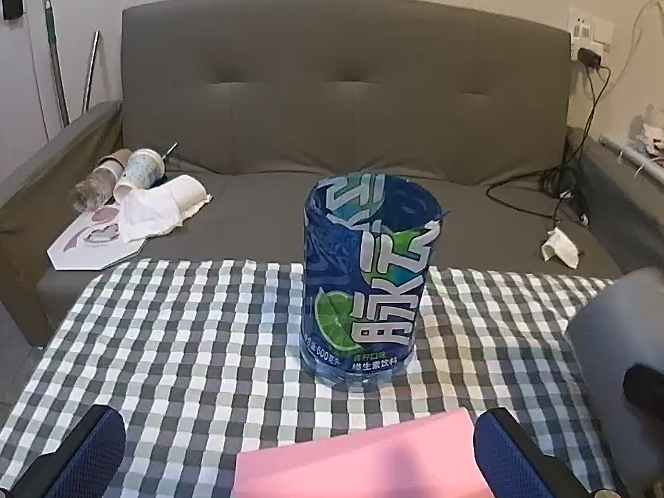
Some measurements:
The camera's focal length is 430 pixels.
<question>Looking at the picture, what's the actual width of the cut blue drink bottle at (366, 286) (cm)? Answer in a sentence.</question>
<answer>The real width of the cut blue drink bottle at (366, 286) is roughly 6.1 cm.</answer>
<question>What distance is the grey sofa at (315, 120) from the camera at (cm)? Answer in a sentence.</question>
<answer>The camera is separated from the grey sofa at (315, 120) by 95.6 cm.</answer>
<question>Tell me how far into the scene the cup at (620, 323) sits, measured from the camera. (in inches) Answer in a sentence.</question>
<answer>The cup at (620, 323) lies at roughly 6.8 in from the camera.</answer>
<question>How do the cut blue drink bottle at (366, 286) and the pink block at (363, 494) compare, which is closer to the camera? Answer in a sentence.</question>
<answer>The nearer to the camera, of the cut blue drink bottle at (366, 286) and the pink block at (363, 494), is the pink block.</answer>
